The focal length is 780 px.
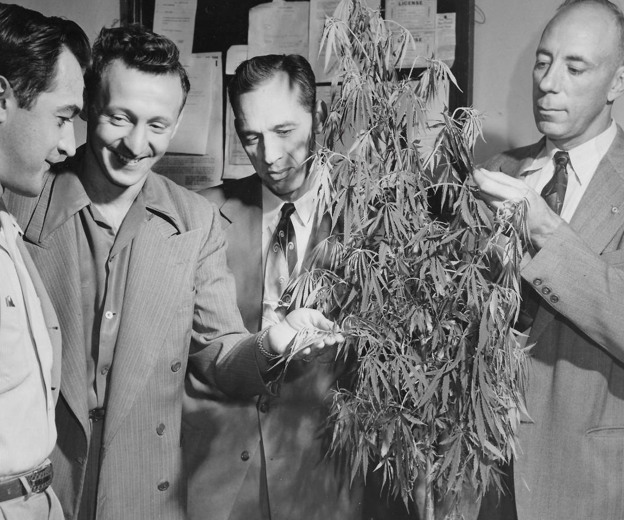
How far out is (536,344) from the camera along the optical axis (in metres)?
2.07

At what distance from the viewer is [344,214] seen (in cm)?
191

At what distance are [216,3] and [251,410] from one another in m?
1.18

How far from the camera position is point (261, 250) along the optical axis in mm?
2218

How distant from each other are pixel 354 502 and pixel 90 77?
53.6 inches

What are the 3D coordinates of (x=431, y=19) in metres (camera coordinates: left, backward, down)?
(-0.33, -2.22, -0.67)

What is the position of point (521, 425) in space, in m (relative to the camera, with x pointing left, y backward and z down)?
(-0.55, -2.07, 0.43)

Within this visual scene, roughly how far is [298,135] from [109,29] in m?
0.59

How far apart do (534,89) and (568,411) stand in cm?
86

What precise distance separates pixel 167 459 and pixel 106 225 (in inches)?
25.3

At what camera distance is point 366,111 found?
1.90 m

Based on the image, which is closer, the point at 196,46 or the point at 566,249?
the point at 566,249

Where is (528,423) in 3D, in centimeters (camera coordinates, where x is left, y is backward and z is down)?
(-57, -207, 43)

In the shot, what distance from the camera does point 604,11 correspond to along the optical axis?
2.15m

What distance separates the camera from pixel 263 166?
219 cm

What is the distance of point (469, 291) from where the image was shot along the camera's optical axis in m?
1.81

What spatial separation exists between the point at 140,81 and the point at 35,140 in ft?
1.15

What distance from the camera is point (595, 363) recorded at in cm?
204

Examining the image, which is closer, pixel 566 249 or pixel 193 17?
pixel 566 249

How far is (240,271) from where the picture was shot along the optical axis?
7.26 feet
